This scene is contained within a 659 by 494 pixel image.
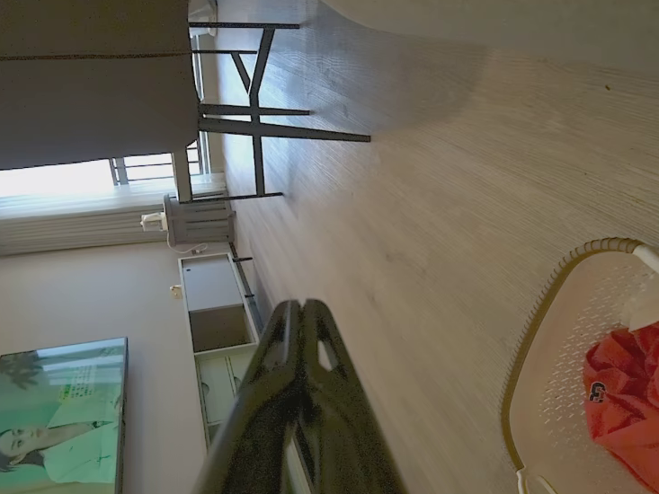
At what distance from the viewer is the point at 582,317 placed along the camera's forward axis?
1.418 ft

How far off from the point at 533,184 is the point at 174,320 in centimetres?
285.8

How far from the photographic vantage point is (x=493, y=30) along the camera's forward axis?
0.24m

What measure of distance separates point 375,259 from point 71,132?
2.492 feet

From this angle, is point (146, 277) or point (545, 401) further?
point (146, 277)

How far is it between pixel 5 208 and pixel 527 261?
13.737 feet

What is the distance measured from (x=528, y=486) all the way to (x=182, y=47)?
91.6 cm

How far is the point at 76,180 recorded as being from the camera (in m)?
3.74

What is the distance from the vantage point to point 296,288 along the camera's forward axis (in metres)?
2.07

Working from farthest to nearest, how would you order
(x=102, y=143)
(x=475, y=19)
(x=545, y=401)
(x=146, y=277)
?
(x=146, y=277), (x=102, y=143), (x=545, y=401), (x=475, y=19)

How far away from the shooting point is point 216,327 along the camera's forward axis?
260.8 centimetres

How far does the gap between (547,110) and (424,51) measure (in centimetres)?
33.2

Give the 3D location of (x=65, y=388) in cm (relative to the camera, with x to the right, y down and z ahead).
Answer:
(-149.4, 80.4, 241.5)

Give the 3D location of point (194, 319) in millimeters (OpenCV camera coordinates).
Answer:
(-788, 425, 2557)

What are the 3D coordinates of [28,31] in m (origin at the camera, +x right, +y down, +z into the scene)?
(-0.520, -0.373, 0.718)

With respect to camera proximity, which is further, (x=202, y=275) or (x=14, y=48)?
(x=202, y=275)

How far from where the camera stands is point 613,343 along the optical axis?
1.480 ft

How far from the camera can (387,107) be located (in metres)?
1.01

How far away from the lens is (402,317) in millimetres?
1072

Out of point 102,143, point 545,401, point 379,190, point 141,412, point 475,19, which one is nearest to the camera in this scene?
point 475,19

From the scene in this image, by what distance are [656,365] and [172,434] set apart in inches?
91.38

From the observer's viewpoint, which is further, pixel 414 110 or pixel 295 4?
pixel 295 4

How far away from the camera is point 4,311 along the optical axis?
10.095 feet
